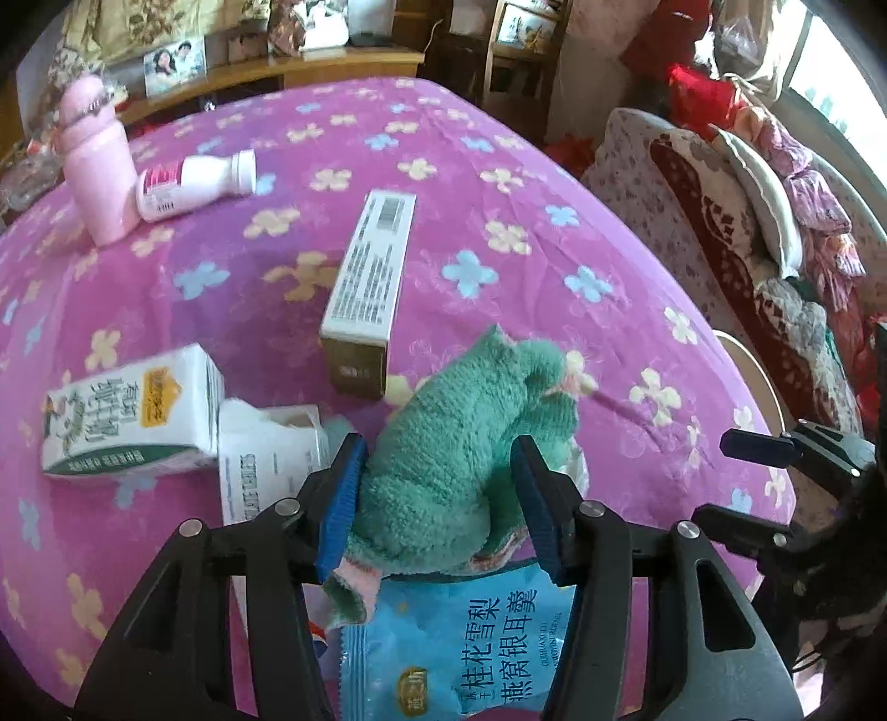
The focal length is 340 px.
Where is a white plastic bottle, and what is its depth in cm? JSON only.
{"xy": [193, 182], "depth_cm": 19.1}
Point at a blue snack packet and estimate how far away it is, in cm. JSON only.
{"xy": [459, 649], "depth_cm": 9.7}
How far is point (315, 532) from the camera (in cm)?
6.9
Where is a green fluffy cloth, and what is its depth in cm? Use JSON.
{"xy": [466, 445], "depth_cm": 10.3}
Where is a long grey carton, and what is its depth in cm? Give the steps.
Location: (368, 277)
Edge pixels: (333, 287), (398, 298)
Span in the image = √((398 - 333)² + (298 - 287)²) = 66 px
Physical span ≈ 2.7 cm
Depth = focal length · physical span / span in the image = 340 · 2.7 / 66 = 13.9 cm
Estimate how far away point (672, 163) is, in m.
0.553
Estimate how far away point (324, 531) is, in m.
0.069
